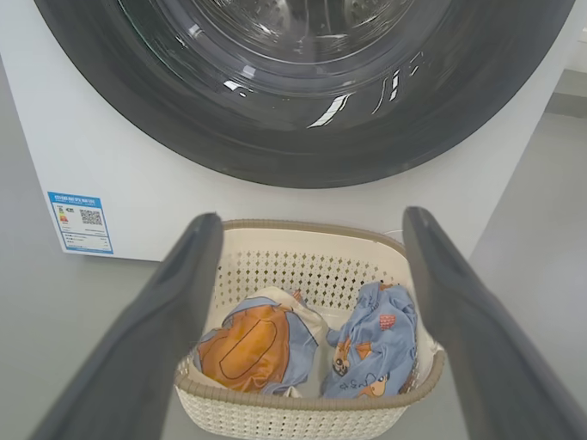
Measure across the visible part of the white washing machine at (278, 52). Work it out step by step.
Physical size ≈ 60.4 cm
Opposite edges: (1, 52), (569, 52)
Size in pixels = 569 - 1 = 568 px
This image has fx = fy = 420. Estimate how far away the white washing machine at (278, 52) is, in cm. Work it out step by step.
Depth = focal length × physical size / size in pixels = 420 × 60.4 / 568 = 44.7 cm
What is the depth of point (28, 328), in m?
0.54
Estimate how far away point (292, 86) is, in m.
0.48
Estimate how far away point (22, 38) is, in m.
0.42
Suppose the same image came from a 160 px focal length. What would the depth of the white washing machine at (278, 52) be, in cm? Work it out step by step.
Depth = focal length × physical size / size in pixels = 160 × 60.4 / 568 = 17.0 cm
